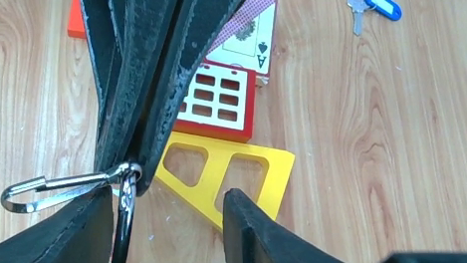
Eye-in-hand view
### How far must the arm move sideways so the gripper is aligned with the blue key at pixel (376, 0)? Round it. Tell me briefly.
Maybe 8 inches to the right.

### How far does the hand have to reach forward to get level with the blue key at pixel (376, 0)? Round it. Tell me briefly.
13 inches along the approach axis.

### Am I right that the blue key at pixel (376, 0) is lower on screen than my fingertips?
No.

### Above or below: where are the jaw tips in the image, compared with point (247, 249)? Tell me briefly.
In the image, the jaw tips are above point (247, 249).

